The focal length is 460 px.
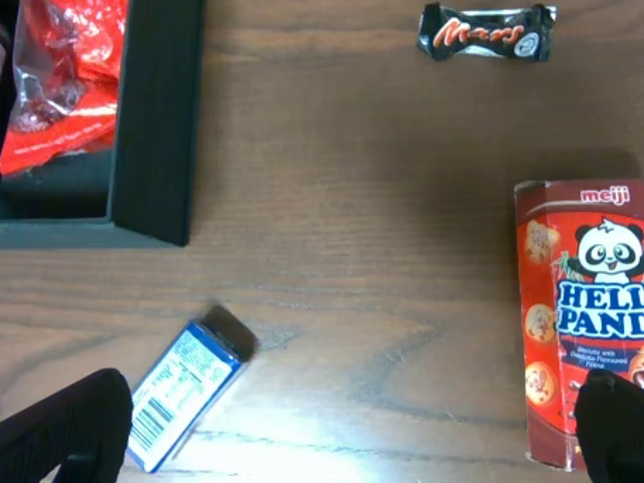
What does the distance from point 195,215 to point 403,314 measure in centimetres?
14.4

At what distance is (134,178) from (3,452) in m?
0.178

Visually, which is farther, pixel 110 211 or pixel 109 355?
pixel 109 355

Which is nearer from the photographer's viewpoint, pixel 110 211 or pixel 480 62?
pixel 110 211

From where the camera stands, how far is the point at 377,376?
26.6 centimetres

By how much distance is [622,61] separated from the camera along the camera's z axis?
275 millimetres

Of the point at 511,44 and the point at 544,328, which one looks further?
the point at 511,44

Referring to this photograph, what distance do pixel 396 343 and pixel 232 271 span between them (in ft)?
0.358

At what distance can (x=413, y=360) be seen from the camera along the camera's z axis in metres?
0.265

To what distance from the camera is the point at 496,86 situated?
0.284 meters

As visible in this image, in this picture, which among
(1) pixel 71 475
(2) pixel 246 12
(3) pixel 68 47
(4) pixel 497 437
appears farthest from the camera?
(2) pixel 246 12

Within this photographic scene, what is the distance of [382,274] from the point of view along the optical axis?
275mm

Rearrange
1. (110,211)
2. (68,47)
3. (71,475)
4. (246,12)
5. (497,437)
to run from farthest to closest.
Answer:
(246,12), (68,47), (497,437), (110,211), (71,475)

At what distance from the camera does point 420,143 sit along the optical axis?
28.5 centimetres

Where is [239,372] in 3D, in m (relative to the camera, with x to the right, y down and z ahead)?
(-0.049, 0.078, 0.278)

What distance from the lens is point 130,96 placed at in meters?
0.226

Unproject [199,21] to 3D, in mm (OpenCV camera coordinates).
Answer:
(-83, -150, 315)

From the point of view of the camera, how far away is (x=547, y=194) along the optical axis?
0.747 ft

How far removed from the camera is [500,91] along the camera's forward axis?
283 millimetres

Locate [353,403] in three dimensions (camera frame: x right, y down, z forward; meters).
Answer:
(0.019, 0.094, 0.266)

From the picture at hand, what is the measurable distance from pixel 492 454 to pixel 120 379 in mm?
224

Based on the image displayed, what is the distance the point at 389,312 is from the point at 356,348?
28 mm

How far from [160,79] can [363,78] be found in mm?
124
